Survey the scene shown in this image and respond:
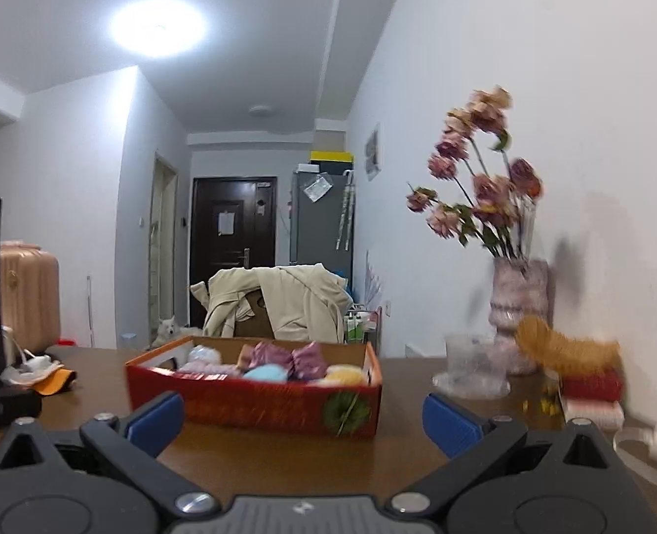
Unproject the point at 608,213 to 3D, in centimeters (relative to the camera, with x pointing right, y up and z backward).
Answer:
(50.7, 11.4, -51.6)

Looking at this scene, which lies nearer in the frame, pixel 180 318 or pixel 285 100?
pixel 285 100

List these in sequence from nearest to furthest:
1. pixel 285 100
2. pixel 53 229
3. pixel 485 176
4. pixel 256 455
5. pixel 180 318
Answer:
pixel 256 455, pixel 485 176, pixel 53 229, pixel 285 100, pixel 180 318

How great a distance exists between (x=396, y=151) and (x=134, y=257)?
241.8 centimetres

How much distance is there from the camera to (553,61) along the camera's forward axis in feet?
2.010

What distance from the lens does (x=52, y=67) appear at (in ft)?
7.222

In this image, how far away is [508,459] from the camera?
7.3cm

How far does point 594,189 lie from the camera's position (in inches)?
21.69

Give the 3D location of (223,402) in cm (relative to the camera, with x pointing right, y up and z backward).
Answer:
(-12.4, -15.9, -40.1)

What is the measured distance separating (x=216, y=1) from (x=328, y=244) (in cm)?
222.8

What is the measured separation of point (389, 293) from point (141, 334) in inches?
96.06

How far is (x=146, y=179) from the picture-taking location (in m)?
3.206

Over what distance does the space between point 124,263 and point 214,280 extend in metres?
1.982

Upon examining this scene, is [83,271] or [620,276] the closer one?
[620,276]

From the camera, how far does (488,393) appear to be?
549 millimetres

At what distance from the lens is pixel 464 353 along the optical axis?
56.9 cm

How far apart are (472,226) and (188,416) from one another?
0.666 m

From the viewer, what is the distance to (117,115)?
256.6 cm

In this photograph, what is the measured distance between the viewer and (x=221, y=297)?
4.163 ft

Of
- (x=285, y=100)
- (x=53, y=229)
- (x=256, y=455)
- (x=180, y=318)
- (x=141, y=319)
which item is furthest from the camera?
(x=180, y=318)

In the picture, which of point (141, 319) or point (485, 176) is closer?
point (485, 176)

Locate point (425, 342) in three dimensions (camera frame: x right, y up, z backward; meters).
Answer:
(0.400, -0.301, -1.451)

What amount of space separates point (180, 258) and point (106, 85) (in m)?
2.454
